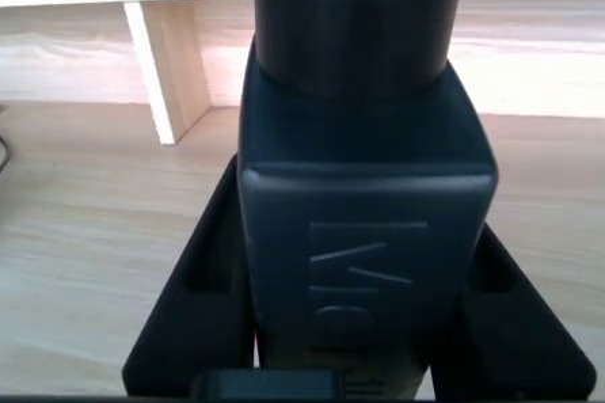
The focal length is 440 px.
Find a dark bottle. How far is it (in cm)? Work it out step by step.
Location: (371, 171)
Edges: (239, 164), (495, 164)
Size in pixels = 495 - 239 = 256 px
True size ~ 3.5 cm
Distance from the camera = focal length * true size / size in pixels = 440 * 3.5 / 256 = 6.0 cm
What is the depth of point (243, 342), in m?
0.072
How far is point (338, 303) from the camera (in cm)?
7.3
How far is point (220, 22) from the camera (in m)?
0.502
